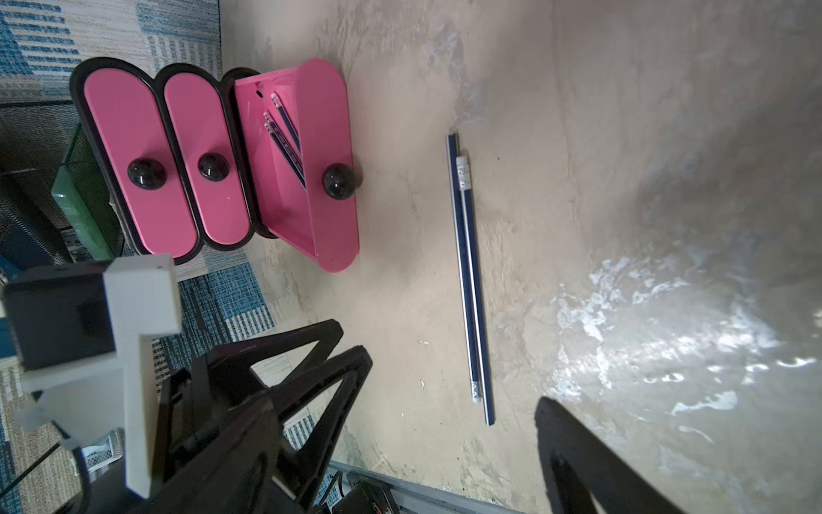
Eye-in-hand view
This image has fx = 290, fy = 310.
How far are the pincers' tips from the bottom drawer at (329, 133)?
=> 232 millimetres
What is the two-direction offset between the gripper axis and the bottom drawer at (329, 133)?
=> left by 70 millimetres; up by 63 millimetres
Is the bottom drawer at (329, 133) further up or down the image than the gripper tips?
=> up
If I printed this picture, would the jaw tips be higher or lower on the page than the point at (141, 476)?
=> higher
